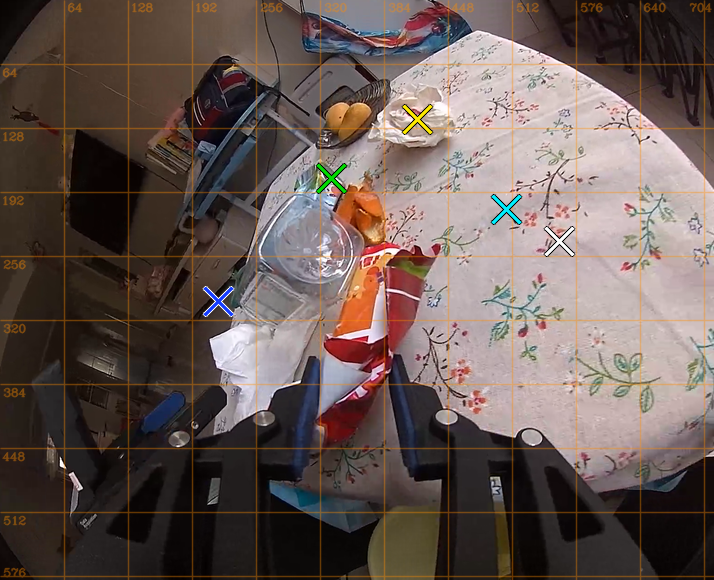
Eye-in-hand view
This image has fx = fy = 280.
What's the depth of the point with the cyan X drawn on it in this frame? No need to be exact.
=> Approximately 147 millimetres
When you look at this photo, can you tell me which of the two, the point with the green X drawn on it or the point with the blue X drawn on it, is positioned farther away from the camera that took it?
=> The point with the blue X drawn on it
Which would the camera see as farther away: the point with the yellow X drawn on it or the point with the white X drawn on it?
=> The point with the yellow X drawn on it
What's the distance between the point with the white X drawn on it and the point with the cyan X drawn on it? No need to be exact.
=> Approximately 42 millimetres
